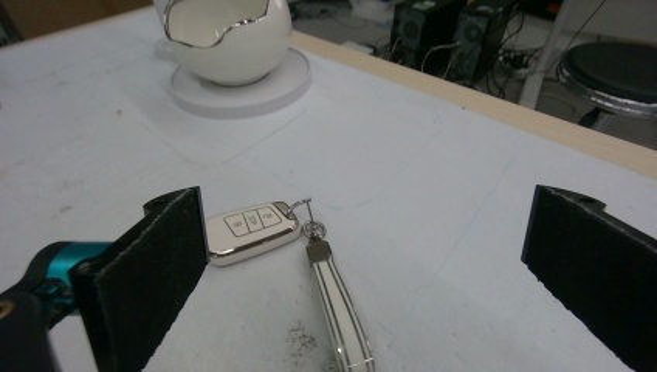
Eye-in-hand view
I'd like the distance from the camera to the key fob seen at (251,231). Report lengths in inches. Just the number.
=> 9.2
Tell me by how much the spot at (109,81) is farther from the camera than the strap seen at (338,304). Report lengths in inches. Just the number.
=> 9.3
Which one is deeper in the image, the spot at (541,301) or the spot at (510,45)?
=> spot at (510,45)
